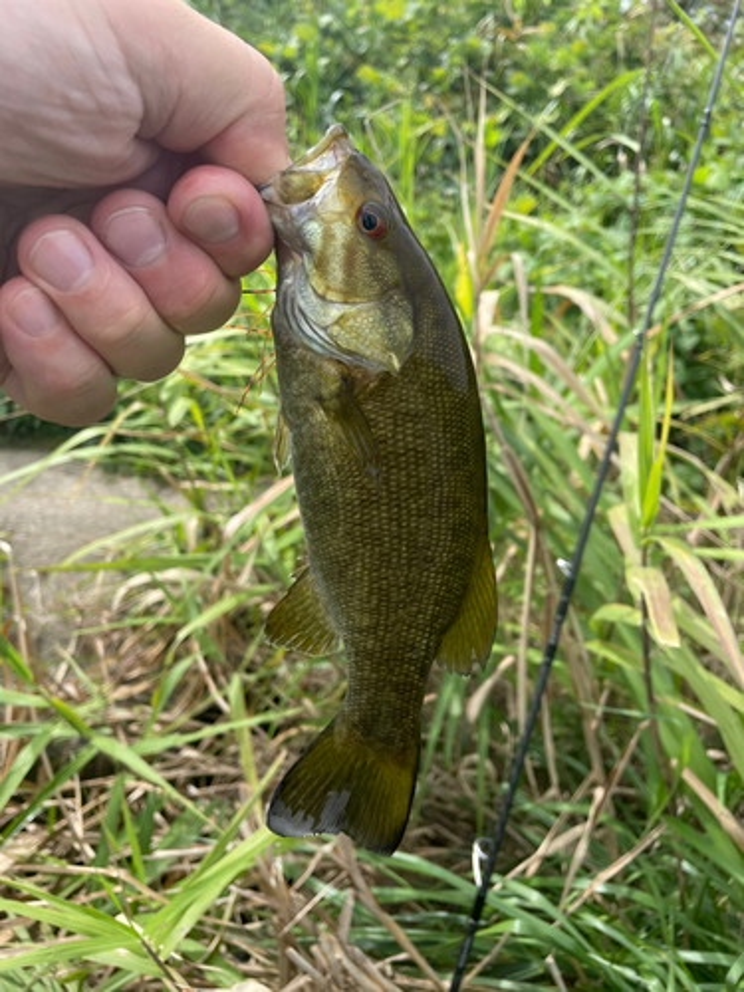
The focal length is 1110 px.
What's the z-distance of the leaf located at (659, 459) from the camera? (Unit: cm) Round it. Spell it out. forty-four centimetres
